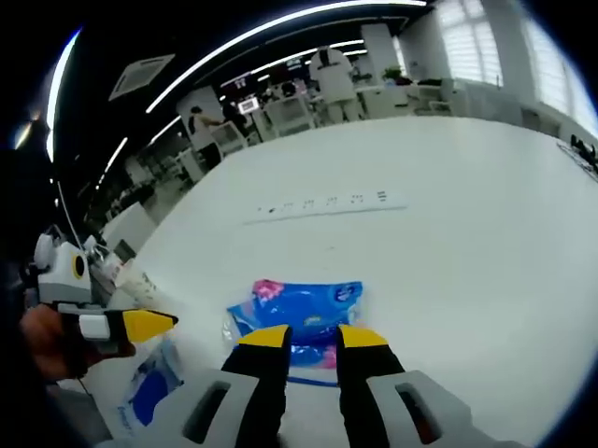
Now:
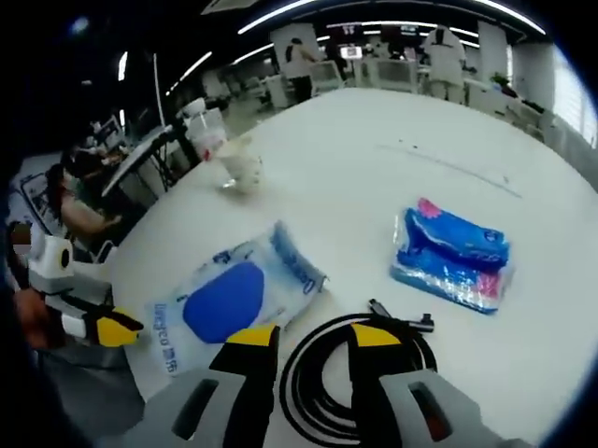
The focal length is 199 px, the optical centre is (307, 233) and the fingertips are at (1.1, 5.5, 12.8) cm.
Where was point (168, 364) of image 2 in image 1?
out of view
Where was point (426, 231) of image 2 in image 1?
[252, 325]
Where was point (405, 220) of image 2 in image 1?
[233, 318]
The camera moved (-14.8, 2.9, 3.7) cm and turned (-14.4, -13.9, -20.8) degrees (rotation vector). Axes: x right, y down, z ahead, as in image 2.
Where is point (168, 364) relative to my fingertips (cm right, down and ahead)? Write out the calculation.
In image 1: out of view, so can't triangulate
Depth by eye ≈ 13.9 cm
Right of the camera ≈ -15.2 cm
Down from the camera ≈ 14.3 cm
From the fingertips = (right, down, depth) - fingertips = (-15.2, 14.3, 13.9) - (1.1, 5.5, 12.8) = (-16.3, 8.8, 1.1) cm
Between the fingers? no
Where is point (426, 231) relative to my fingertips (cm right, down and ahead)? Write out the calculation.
In image 1: (252, 325)
Lens distortion: too large to triangulate
Depth by eye ≈ 17.0 cm
Right of the camera ≈ 11.6 cm
Down from the camera ≈ -0.1 cm
From the fingertips = (right, down, depth) - fingertips = (11.6, -0.1, 17.0) - (1.1, 5.5, 12.8) = (10.5, -5.6, 4.2) cm
Between the fingers? no
